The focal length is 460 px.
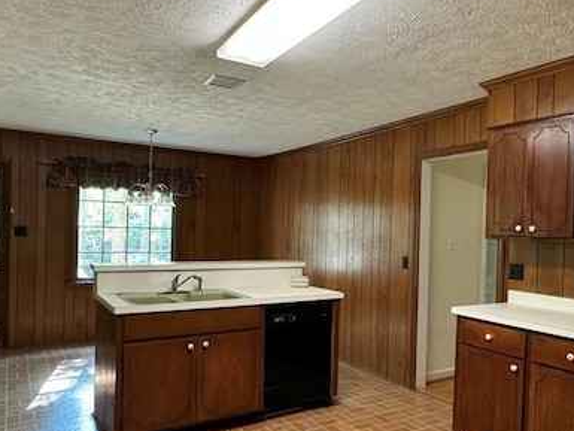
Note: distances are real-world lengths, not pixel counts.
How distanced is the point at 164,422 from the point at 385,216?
2725 millimetres

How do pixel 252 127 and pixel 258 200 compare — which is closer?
pixel 252 127

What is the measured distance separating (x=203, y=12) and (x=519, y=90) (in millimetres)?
2090

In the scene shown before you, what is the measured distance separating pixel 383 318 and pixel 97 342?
260 cm

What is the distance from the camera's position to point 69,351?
5.28m

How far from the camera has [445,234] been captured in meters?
4.43

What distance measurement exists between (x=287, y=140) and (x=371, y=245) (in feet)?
5.57

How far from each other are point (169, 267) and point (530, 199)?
262 cm

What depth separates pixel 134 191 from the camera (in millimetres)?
5690

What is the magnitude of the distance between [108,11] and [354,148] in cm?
319

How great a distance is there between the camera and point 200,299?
140 inches

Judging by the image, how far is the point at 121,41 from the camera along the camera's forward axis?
8.94 feet

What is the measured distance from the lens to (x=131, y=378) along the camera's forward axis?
114 inches

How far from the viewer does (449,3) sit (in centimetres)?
215

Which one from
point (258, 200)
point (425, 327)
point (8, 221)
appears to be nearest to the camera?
point (425, 327)

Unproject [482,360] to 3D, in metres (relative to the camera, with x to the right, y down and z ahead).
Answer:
(1.23, 0.91, 2.84)

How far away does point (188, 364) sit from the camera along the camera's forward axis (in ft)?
10.1

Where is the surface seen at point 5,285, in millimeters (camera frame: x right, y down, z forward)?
(-3173, 801, 5310)

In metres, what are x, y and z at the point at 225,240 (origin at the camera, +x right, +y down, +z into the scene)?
(-0.89, 0.38, 6.81)

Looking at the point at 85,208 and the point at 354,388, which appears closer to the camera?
the point at 354,388

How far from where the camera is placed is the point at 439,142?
159 inches

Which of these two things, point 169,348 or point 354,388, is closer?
point 169,348

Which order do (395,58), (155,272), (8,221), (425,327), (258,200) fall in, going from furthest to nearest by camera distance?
(258,200) → (8,221) → (425,327) → (155,272) → (395,58)
